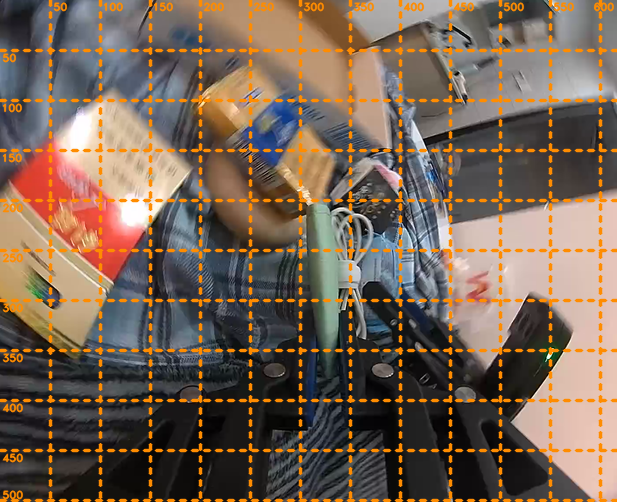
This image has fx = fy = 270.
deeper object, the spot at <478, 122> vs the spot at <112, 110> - The spot at <478, 122>
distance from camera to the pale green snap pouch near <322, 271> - 10.6cm
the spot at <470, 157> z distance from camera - 211.4cm
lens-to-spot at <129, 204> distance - 8.5cm
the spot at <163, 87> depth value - 12.5cm
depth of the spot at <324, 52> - 25.9cm
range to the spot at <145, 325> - 10.8cm
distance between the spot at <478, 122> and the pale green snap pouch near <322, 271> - 207.3cm
